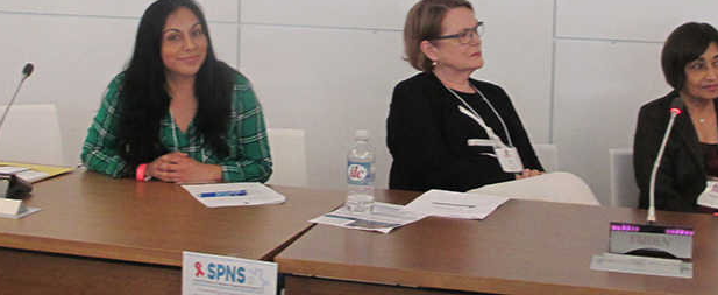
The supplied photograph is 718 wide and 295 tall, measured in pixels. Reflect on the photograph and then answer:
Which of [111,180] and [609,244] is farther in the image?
[111,180]

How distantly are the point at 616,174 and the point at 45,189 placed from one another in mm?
1883

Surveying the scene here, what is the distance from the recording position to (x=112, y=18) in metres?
3.93

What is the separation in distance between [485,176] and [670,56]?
857mm

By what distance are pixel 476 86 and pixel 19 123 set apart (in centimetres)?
169

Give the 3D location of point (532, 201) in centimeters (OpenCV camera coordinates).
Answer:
(47, 14, 231)

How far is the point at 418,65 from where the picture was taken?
3073mm

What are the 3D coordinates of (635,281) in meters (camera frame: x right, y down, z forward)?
(0.50, 0.24, 1.53)

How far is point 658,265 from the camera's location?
1.63 meters

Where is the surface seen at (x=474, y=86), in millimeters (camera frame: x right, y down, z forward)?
(414, -218, 3068)

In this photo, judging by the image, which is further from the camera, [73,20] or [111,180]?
[73,20]

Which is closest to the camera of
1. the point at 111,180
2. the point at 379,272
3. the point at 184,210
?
the point at 379,272

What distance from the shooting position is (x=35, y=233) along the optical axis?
72.2 inches

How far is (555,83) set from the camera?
363 centimetres

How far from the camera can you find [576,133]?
3648mm

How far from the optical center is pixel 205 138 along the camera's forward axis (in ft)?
8.96

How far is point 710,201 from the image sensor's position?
96.2 inches

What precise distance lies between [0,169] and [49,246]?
89 cm

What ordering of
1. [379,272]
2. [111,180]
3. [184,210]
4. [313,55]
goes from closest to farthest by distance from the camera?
1. [379,272]
2. [184,210]
3. [111,180]
4. [313,55]

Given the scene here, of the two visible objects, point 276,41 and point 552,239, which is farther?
point 276,41

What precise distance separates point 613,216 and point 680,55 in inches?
43.3

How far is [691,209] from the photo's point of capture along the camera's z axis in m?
2.86

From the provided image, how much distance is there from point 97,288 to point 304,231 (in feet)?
1.46
